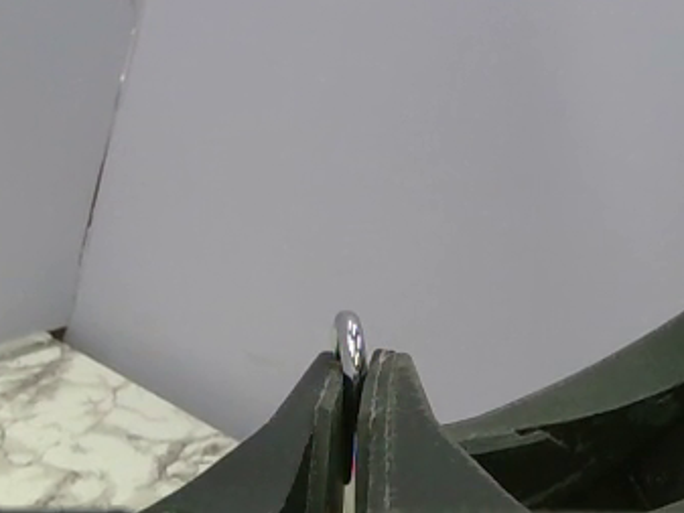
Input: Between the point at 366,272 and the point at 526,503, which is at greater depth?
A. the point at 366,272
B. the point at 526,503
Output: A. the point at 366,272
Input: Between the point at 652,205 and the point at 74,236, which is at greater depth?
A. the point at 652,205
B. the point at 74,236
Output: B. the point at 74,236
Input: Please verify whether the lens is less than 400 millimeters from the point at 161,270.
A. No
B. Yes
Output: A. No
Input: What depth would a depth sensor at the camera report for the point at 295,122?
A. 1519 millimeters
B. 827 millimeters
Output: B. 827 millimeters
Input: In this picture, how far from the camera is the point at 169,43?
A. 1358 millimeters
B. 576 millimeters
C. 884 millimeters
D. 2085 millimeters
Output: C. 884 millimeters
